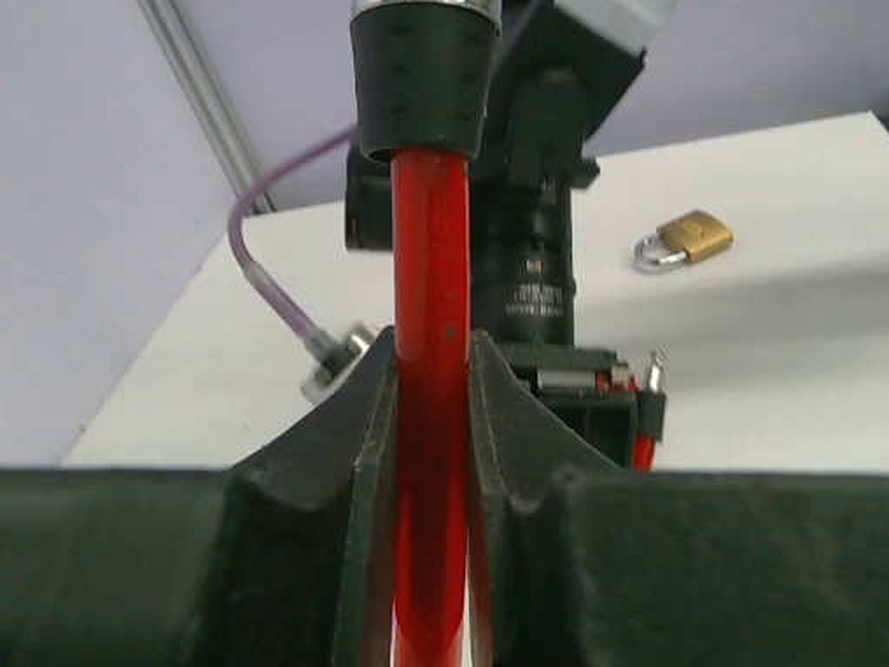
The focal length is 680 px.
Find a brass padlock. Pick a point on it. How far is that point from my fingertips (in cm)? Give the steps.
Where the fingertips would meet: at (433, 341), depth ~ 14.9 cm
Brass padlock: at (683, 240), depth ~ 53.3 cm
Ahead = object depth - fingertip depth = 53.3 - 14.9 = 38.4 cm
Right of the fingertips ~ 18.6 cm
Down from the fingertips ~ -3.1 cm
Straight-line distance = sqrt(ahead**2 + right**2 + down**2) = sqrt(38.4**2 + 18.6**2 + (-3.1)**2) = 42.8 cm
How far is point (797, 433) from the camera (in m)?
0.39
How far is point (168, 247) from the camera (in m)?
0.72
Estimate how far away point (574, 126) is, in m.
0.30
